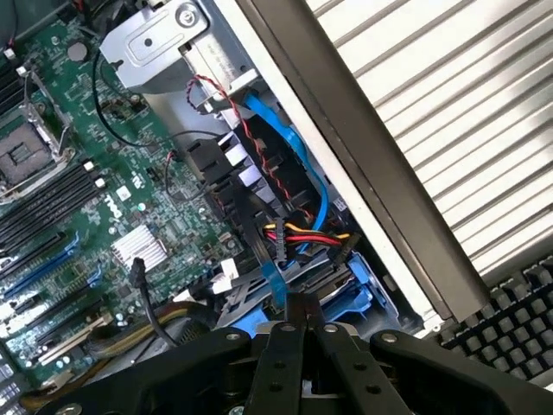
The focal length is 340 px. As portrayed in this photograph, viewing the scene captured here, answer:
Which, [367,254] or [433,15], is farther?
[433,15]

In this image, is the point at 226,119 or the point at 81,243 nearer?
the point at 226,119

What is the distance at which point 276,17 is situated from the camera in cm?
20.1

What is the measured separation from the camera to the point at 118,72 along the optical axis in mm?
273

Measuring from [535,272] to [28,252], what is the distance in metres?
0.539

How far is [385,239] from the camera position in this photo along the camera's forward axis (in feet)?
0.686

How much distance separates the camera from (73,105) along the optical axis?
0.359 m

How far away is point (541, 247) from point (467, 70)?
214 mm

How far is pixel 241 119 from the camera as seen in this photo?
274mm

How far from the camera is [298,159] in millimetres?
272

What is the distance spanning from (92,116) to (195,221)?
15.7 cm

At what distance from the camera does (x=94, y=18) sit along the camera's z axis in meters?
0.345

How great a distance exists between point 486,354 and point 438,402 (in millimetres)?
334

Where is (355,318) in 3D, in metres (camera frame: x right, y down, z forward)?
(0.064, 0.086, 0.272)

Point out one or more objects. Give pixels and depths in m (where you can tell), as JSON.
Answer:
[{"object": "keyboard", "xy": [518, 315], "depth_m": 0.350}, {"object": "blue cable", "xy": [290, 143]}]

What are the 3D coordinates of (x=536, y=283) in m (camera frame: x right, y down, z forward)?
(0.273, 0.076, 0.353)

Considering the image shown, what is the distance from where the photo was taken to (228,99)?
0.211m

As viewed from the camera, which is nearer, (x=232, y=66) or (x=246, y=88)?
(x=246, y=88)
